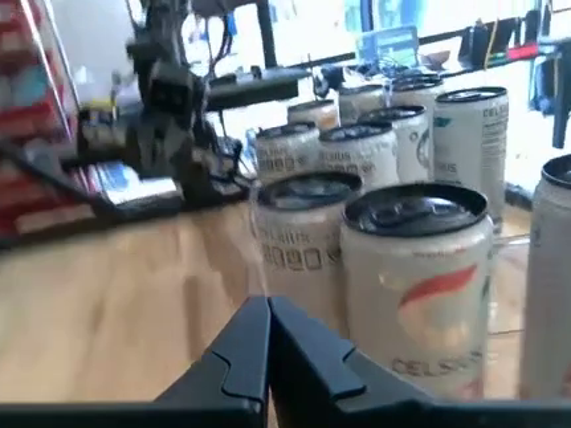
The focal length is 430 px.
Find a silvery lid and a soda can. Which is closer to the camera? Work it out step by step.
Silvery lid: pixel (410, 211), depth: about 16.2 cm
Soda can: pixel (297, 204), depth: about 19.7 cm
Compare the depths: 16.2 < 19.7
Closer to the camera: silvery lid
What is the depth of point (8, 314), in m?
0.515
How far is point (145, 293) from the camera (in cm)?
49.6
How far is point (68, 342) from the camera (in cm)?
43.2
